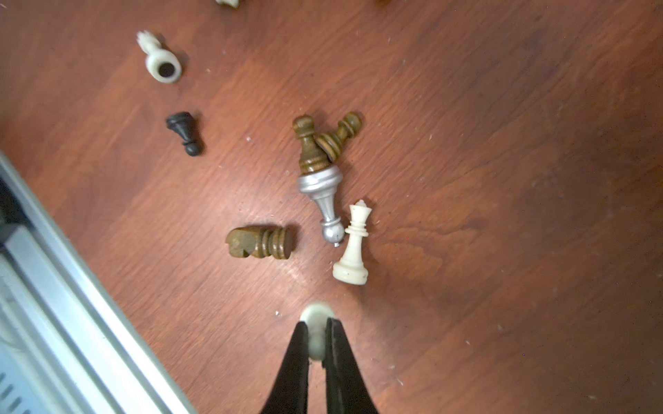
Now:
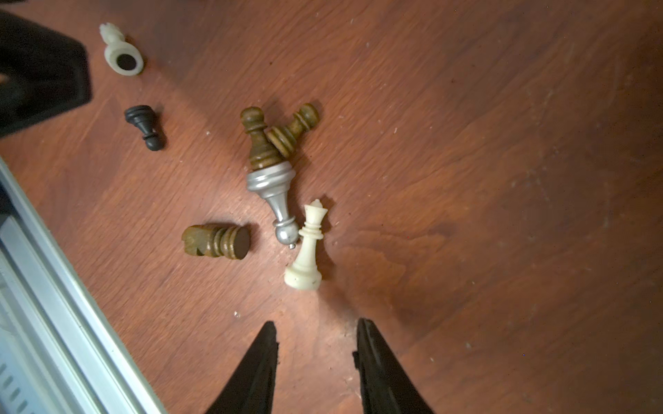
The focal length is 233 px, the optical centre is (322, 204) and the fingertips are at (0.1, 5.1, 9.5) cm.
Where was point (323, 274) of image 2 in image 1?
[368, 269]
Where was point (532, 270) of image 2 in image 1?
[552, 257]
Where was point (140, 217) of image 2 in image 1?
[174, 222]
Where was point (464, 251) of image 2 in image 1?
[494, 243]
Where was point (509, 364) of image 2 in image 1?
[534, 342]
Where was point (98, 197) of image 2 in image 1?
[127, 203]
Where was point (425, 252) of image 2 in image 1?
[459, 245]
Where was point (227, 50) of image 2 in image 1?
[268, 62]
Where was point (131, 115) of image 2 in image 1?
[173, 121]
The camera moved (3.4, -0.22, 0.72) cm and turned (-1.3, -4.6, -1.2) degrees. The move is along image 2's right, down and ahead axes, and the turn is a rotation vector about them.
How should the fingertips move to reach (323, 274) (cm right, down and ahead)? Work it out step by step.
Match in image 1: (368, 269)
Lens distortion: small
Corrected for the turn = (368, 269) rotated by (1.3, 4.6, 1.2) degrees = (386, 266)
Parallax in x = 386 − 323 = 63 px
Pixels from centre = 386 − 322 = 64 px
Depth = (focal length × move right − pixels from centre × move ahead) ÷ parallax = (233 × 3.4 − 64 × 0.72) ÷ 63 = (792.2 − 46.08) ÷ 63 = 746.12 ÷ 63 = 11.8 cm
Right of the camera ≈ 0.1 cm
Down from the camera ≈ 3.3 cm
Offset = (right, down, depth) − fingertips = (0.1, 3.3, 11.8) − (0.1, 5.1, 9.5) = (0.0, -1.8, 2.3) cm
Between the fingers? no
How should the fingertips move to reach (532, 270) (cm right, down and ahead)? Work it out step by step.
Match in image 1: (552, 257)
Lens distortion: small
Corrected for the turn = (552, 257) rotated by (1.3, 4.6, 1.2) degrees = (589, 261)
Parallax in x = 589 − 532 = 57 px
Pixels from centre = 589 − 322 = 267 px
Depth = (focal length × move right − pixels from centre × move ahead) ÷ parallax = (233 × 3.4 − 267 × 0.72) ÷ 57 = (792.2 − 192.24) ÷ 57 = 599.96 ÷ 57 = 10.5 cm
Right of the camera ≈ 9.5 cm
Down from the camera ≈ 2.8 cm
Offset = (right, down, depth) − fingertips = (9.5, 2.8, 10.5) − (0.1, 5.1, 9.5) = (9.4, -2.3, 1.0) cm
Between the fingers? no
